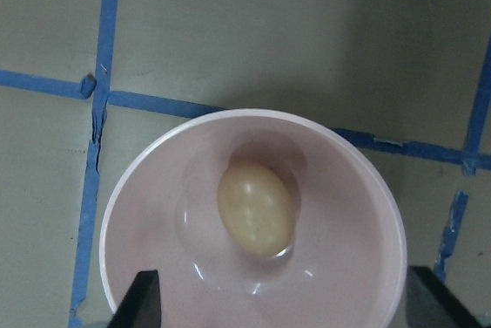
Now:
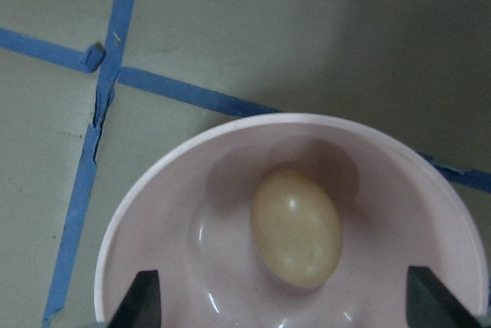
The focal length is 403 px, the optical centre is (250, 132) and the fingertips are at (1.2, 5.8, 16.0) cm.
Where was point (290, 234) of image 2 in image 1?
[250, 214]
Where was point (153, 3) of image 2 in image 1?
[129, 36]
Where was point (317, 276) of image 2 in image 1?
[276, 245]
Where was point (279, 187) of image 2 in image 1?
[238, 176]
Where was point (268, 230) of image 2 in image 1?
[234, 212]
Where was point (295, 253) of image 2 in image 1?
[256, 229]
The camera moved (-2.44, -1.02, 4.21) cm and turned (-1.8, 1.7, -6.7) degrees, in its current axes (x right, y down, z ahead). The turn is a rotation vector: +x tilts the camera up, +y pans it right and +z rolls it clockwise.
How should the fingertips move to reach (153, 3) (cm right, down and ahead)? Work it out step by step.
Match in image 1: (129, 36)
Lens distortion: small
With the camera's turn undone = (129, 36) rotated by (1.8, -1.7, 6.7) degrees = (128, 7)
Disparity in x = 128 − 153 = -25 px
Pixels from centre = 128 − 250 = -122 px
Depth = (focal length × move right − pixels from centre × move ahead) / disparity = (403 × (-2.44) − (-122) × 4.21) / (-25) = (-983.32 − (-513.62)) / (-25) = -469.7 / (-25) = 18.8 cm
Right of the camera = (x − centre x) × depth / focal length = (153 − 250) × 18.8 / 403 = -4.5 cm
Down from the camera = (y − centre y) × depth / focal length = (3 − 132) × 18.8 / 403 = -6.0 cm
From the fingertips = (right, down, depth) − fingertips = (-4.5, -6.0, 18.8) − (1.2, 5.8, 16.0) = (-5.7, -11.8, 2.8) cm
Between the fingers? no
